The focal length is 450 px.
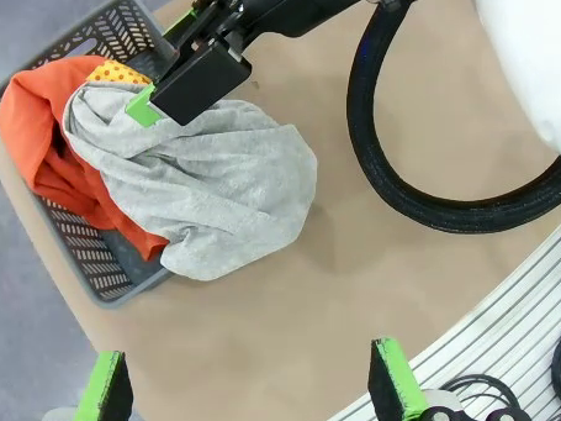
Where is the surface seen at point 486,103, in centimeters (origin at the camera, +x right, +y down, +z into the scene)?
(29.5, -15.2, 57.9)

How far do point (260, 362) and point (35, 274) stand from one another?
1.204 metres

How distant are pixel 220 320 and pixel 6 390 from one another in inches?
52.68

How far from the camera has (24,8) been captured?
154.7cm

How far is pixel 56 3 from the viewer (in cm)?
154.7

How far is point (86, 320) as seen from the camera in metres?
0.537

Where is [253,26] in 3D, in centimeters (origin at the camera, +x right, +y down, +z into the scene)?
(-1.4, -10.5, 23.9)

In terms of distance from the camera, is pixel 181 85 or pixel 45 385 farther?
pixel 45 385

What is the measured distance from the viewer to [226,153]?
15.68 inches

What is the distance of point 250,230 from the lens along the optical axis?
1.333ft

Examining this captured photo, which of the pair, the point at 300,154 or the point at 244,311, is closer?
the point at 300,154

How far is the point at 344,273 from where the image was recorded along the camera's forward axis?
0.548m

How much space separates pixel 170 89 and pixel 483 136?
47.4cm

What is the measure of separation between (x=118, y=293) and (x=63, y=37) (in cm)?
30.8

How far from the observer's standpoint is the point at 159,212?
1.295ft

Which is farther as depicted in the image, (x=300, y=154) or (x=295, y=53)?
(x=295, y=53)

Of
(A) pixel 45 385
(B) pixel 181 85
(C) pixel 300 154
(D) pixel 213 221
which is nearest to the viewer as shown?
(B) pixel 181 85

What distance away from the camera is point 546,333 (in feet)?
2.224

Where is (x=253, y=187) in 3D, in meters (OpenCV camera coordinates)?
(-0.025, -0.021, 0.407)

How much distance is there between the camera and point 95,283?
0.433 metres

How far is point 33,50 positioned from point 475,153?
1.665 m

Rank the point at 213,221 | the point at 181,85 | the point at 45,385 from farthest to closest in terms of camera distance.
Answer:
the point at 45,385, the point at 213,221, the point at 181,85

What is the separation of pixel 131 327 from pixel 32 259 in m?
1.104
